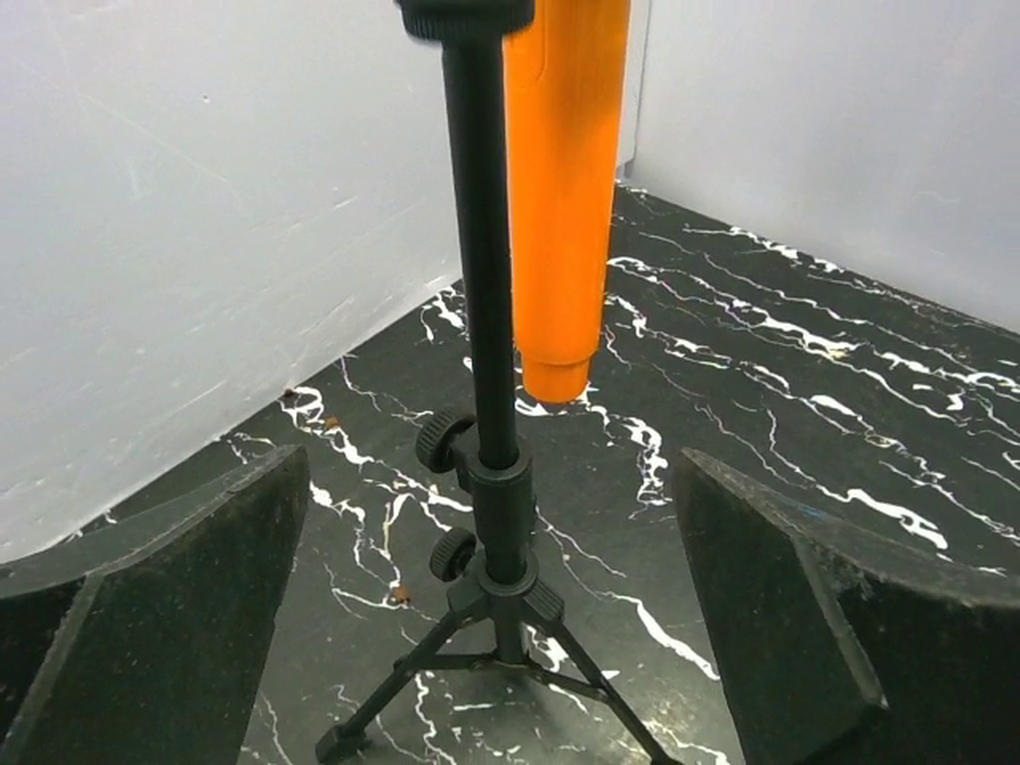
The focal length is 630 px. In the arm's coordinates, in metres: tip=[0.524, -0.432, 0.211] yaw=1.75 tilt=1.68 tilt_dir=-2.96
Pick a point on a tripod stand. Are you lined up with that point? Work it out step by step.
Tripod stand: at (486, 431)
Spot straight below the gripper: (509, 729)
Error right in the image ≈ -0.001 m
Error up in the image ≈ 0.016 m
Image right, in the arm's axes = (cos(yaw), sin(yaw)) = (cos(1.75), sin(1.75)) = (-0.178, 0.984)
Image up, in the arm's axes = (-sin(yaw), cos(yaw)) = (-0.984, -0.178)
Move = error right × image right + error up × image up = -0.001 × (-0.178, 0.984) + 0.016 × (-0.984, -0.178) = (-0.016, -0.004) m
Goal = tip + move = (0.524, -0.432) + (-0.016, -0.004) = (0.508, -0.436) m
Distance to move = √((-0.016)² + (-0.004)²) = 0.016 m
Lined up (within 0.02 m)? 0.016 < 0.02, so yes
